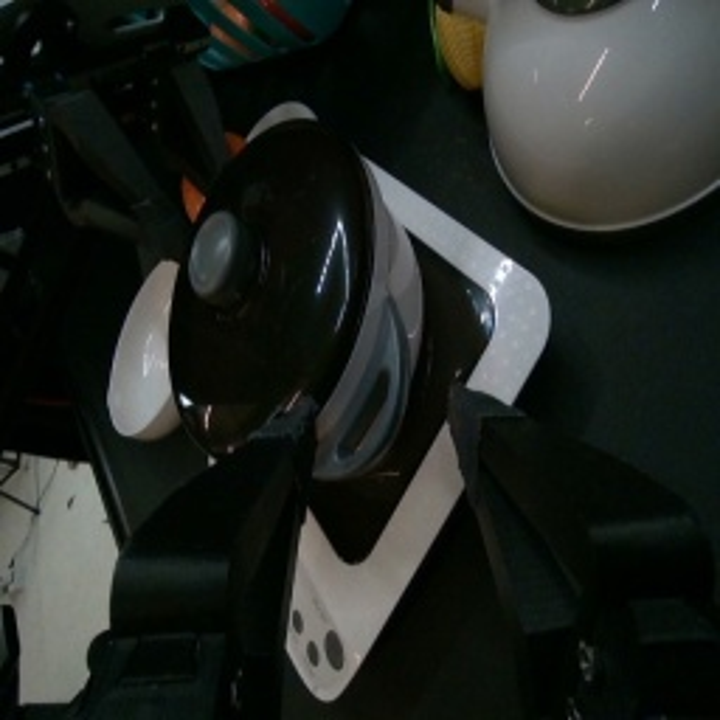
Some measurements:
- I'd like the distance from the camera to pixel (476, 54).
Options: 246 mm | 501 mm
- 246 mm
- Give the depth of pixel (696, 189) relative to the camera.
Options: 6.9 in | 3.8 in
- 6.9 in
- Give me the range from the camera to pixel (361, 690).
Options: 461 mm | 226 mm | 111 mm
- 226 mm
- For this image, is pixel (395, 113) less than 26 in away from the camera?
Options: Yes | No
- Yes
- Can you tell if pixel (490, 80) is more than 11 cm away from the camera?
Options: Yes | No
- Yes
